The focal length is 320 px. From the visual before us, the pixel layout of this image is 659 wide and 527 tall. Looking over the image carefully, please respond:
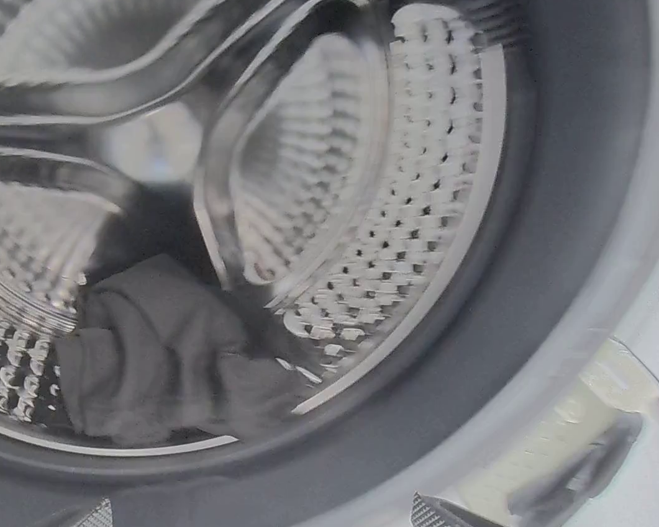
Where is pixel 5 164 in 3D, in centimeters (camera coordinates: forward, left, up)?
(20.8, 28.9, 11.4)

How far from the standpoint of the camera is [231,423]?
0.610 ft

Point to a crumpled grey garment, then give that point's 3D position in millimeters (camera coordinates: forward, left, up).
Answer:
[160, 362], at (172, 103, -58)

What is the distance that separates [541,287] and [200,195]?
0.288 meters

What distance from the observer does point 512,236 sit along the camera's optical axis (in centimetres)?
15.2

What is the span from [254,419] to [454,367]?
0.129 metres

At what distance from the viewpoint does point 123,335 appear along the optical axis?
0.581 ft

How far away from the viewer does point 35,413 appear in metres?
0.126

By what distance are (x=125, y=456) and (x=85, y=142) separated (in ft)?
0.878

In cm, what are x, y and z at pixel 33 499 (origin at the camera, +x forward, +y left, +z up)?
(8.7, 14.5, -11.3)

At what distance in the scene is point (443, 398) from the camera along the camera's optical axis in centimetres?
16.8

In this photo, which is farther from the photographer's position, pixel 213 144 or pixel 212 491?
pixel 213 144

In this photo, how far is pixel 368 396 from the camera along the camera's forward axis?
0.660 ft

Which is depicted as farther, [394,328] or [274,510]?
[394,328]

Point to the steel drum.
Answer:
[31, 26]

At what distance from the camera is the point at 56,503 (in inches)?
3.81

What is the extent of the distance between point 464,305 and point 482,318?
1.4 cm

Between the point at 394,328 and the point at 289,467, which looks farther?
the point at 394,328

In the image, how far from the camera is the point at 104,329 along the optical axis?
0.593ft
